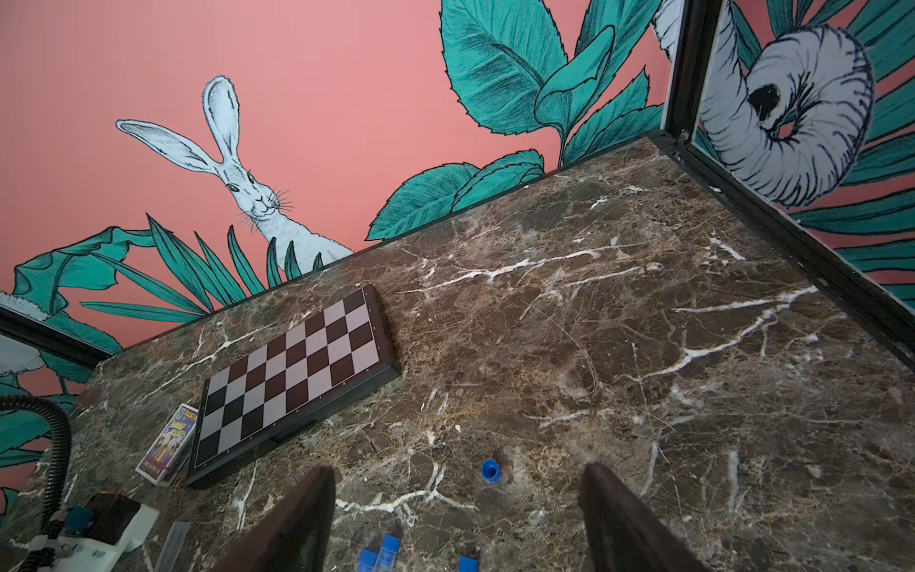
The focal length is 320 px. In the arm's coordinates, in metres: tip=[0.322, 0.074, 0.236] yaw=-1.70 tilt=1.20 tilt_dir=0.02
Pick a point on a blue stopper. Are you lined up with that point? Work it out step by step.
Blue stopper: at (491, 469)
Going straight down, the gripper lands at: (550, 549)
Error right in the picture ~ -0.043 m
Error up in the picture ~ 0.055 m
Picture right, in the arm's axes = (cos(yaw), sin(yaw)) = (cos(-1.70), sin(-1.70)) = (-0.129, -0.992)
Picture up, in the arm's axes = (-sin(yaw), cos(yaw)) = (0.992, -0.129)
Move = error right * picture right + error up * picture up = -0.043 * (-0.129, -0.992) + 0.055 * (0.992, -0.129) = (0.060, 0.036) m
Goal = tip + move = (0.322, 0.074) + (0.060, 0.036) = (0.382, 0.110) m
Distance to move = sqrt(0.060**2 + 0.036**2) = 0.070 m
Lined up (within 0.02 m)? 0.070 >= 0.02, so no
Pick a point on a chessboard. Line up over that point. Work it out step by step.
Chessboard: at (329, 362)
Going straight down, the gripper lands at: (550, 549)
Error right in the picture ~ -0.239 m
Error up in the picture ~ 0.179 m
Picture right, in the arm's axes = (cos(yaw), sin(yaw)) = (cos(-1.70), sin(-1.70)) = (-0.129, -0.992)
Picture up, in the arm's axes = (-sin(yaw), cos(yaw)) = (0.992, -0.129)
Move = error right * picture right + error up * picture up = -0.239 * (-0.129, -0.992) + 0.179 * (0.992, -0.129) = (0.208, 0.214) m
Goal = tip + move = (0.322, 0.074) + (0.208, 0.214) = (0.530, 0.288) m
Distance to move = sqrt(0.208**2 + 0.214**2) = 0.298 m
Lined up to begin with (within 0.02 m)? 0.298 >= 0.02, so no
